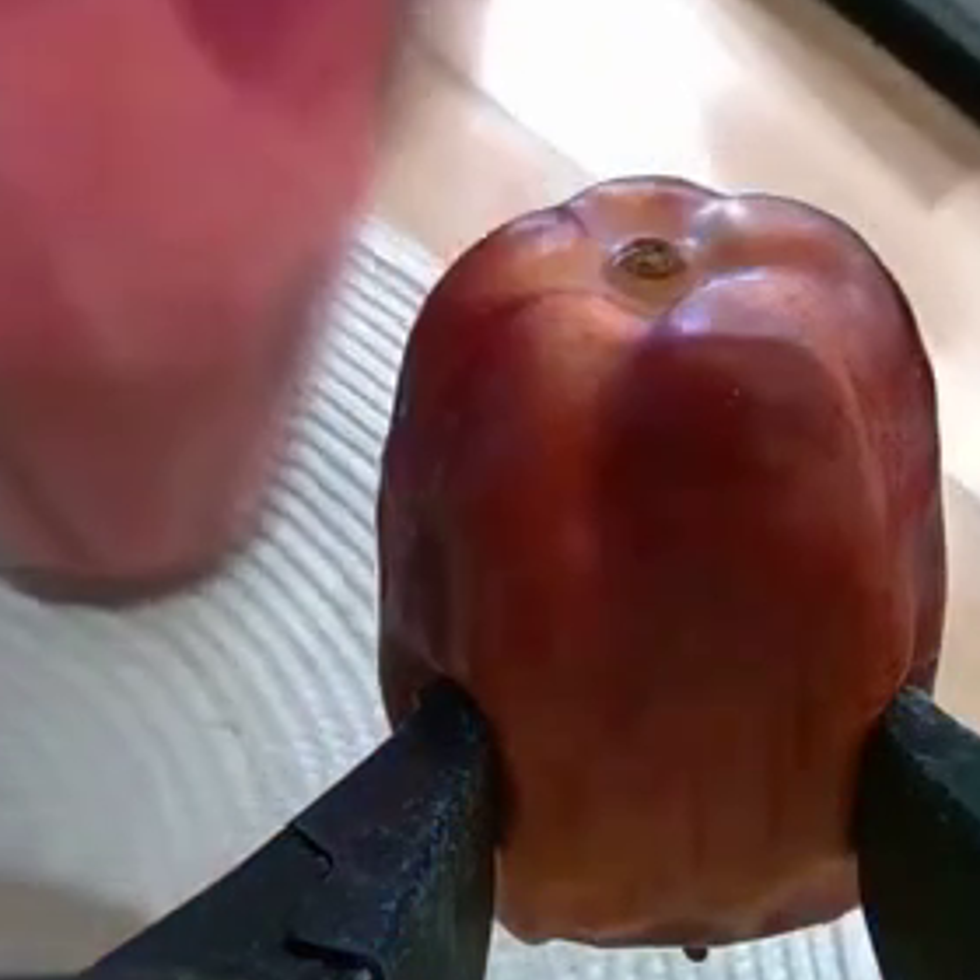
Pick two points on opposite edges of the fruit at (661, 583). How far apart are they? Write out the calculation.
Physical size ≈ 7.2 cm
Edge pixels: (661, 180), (661, 943)
Size in pixels = 943 - 180 = 763 px
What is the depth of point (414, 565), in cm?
10.3
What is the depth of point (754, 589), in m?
0.092
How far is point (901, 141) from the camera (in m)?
0.340
